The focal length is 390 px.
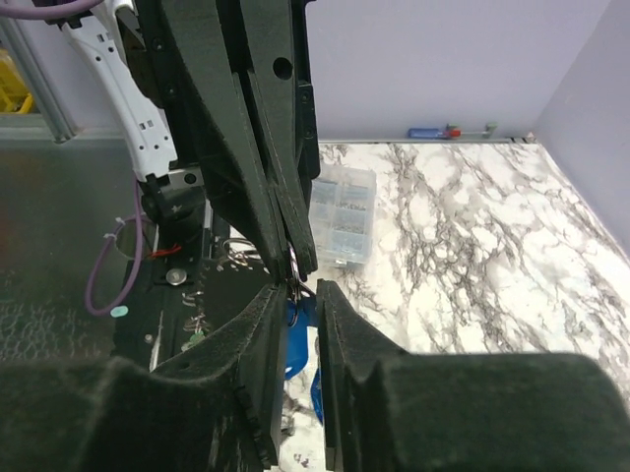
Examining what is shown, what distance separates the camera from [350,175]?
0.721 m

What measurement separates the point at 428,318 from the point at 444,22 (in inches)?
21.34

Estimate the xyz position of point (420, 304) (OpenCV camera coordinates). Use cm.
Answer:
(16.1, 10.2, 60.3)

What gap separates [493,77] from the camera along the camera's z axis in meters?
0.812

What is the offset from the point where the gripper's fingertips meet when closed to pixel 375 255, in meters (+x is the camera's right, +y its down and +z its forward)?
(0.103, 0.008, 0.505)

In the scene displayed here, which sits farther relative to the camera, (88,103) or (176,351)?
(88,103)

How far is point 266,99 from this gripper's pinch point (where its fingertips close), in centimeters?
7.6

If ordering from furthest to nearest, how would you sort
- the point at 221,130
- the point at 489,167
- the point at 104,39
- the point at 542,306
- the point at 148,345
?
1. the point at 489,167
2. the point at 542,306
3. the point at 148,345
4. the point at 104,39
5. the point at 221,130

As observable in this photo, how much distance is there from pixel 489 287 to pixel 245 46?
1.948 feet

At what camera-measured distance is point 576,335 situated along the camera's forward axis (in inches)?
23.31

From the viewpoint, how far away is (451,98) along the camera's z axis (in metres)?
0.844

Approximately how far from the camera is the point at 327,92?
796 mm

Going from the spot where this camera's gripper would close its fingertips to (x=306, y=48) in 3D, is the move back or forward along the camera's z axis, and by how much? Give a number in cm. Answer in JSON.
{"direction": "forward", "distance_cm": 3.6}

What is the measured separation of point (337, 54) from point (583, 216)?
578mm

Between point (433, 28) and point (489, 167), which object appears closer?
point (433, 28)

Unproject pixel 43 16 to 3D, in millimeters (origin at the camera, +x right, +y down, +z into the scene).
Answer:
(-291, -237, 405)

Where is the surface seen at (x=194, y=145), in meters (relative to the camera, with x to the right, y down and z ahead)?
(-0.059, -0.044, 0.182)

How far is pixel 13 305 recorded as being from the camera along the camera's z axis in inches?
21.48

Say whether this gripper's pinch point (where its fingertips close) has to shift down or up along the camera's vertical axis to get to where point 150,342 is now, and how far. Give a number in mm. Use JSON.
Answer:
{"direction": "down", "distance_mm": 124}

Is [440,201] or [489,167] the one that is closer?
[440,201]

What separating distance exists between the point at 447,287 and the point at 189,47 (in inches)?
22.33

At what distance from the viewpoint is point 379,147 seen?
2.725 ft

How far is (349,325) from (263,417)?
3.3 centimetres

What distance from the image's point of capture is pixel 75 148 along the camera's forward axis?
0.752m

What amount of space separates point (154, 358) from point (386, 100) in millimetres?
666

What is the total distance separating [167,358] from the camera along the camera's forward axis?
0.521 meters

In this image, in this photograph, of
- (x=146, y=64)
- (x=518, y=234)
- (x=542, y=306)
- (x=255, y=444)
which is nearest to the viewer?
(x=255, y=444)
